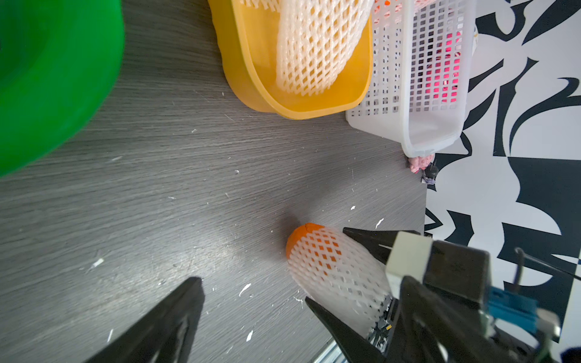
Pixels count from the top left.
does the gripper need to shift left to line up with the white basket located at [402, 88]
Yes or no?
No.
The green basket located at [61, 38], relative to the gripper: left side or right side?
I'm going with left.
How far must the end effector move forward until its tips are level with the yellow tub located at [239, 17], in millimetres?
Estimated 92mm.
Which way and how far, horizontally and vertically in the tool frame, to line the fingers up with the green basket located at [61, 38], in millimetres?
The gripper should go 74mm to the left and 95mm up.
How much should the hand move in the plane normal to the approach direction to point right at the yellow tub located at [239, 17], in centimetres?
The alignment correction needed for the yellow tub located at [239, 17] in the gripper's frame is 3.5cm to the left and 11.3cm up.
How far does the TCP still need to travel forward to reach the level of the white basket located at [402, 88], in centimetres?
About 16.0cm.
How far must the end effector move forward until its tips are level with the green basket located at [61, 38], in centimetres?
1.3cm from the fingertips.
